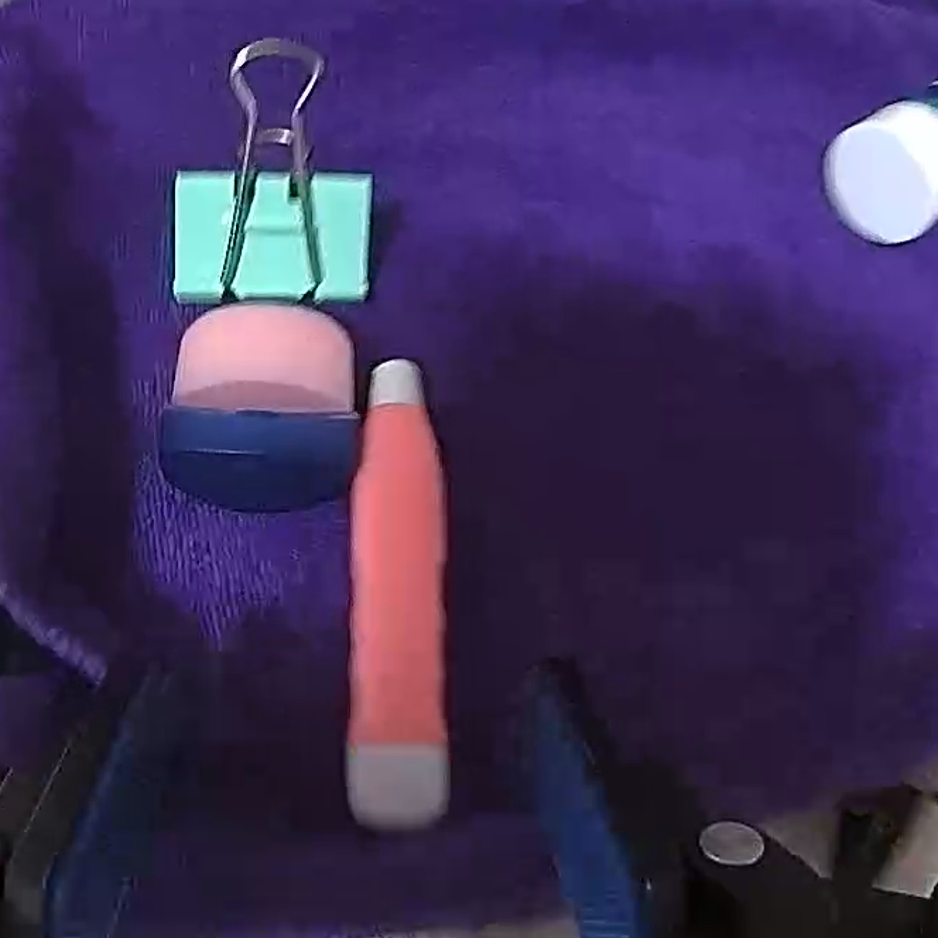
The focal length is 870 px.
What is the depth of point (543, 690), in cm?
11.0
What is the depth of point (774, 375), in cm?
18.9
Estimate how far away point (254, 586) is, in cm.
15.9
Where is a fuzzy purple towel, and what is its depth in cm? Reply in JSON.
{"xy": [642, 325], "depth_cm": 19.2}
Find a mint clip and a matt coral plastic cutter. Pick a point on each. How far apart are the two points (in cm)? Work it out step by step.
Mint clip: pixel (274, 240), depth ~ 17.9 cm
Matt coral plastic cutter: pixel (401, 594), depth ~ 14.6 cm
Difference across the image ~ 7.3 cm
Depth difference = 17.9 - 14.6 = 3.3 cm
Distance = sqrt(difference across the image**2 + depth difference**2) = sqrt(7.3**2 + 3.3**2) = 8.0 cm
